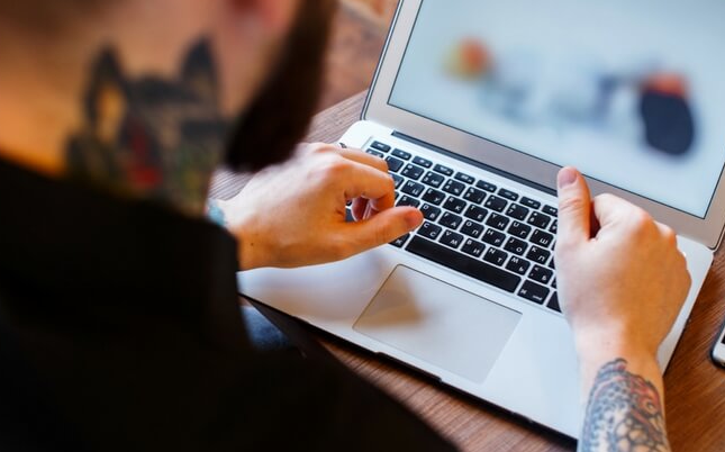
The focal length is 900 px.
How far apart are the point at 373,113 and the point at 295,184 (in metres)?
0.17

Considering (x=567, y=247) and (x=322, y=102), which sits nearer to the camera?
(x=322, y=102)

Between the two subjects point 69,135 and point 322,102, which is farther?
point 322,102

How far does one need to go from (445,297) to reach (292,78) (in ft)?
1.22

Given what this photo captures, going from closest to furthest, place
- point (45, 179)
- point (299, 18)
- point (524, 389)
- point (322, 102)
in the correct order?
1. point (45, 179)
2. point (299, 18)
3. point (322, 102)
4. point (524, 389)

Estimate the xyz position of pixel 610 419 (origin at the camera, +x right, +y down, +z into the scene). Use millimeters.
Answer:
(206, 161, 737)

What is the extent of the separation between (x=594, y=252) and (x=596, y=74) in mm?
216

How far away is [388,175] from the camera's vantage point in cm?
92

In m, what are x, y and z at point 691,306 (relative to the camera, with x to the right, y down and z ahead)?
(0.32, 0.08, 0.87)

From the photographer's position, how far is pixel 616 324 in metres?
0.79

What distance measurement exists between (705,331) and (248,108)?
53 cm

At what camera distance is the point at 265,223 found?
887 millimetres

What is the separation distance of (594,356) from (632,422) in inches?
2.9

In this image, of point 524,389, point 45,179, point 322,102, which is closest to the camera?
point 45,179

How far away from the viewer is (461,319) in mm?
859

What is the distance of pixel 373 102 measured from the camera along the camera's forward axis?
1.03 metres

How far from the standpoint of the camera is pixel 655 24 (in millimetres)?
926

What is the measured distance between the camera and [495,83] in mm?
976

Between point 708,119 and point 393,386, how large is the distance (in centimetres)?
42

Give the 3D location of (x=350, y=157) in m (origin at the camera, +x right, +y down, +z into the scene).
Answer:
(-0.01, -0.07, 0.94)

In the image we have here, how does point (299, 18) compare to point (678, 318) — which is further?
point (678, 318)

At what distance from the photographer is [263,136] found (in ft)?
1.92

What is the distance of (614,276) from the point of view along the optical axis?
0.82 m
